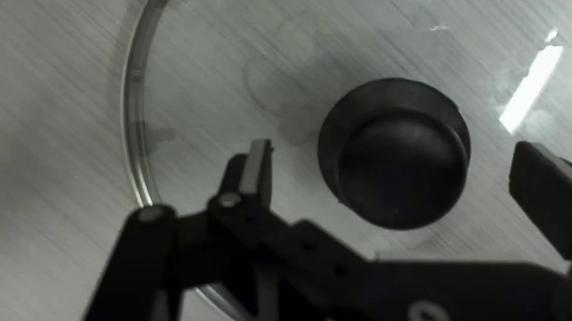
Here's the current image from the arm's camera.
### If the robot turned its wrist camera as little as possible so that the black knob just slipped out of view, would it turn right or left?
left

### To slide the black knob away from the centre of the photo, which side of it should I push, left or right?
left

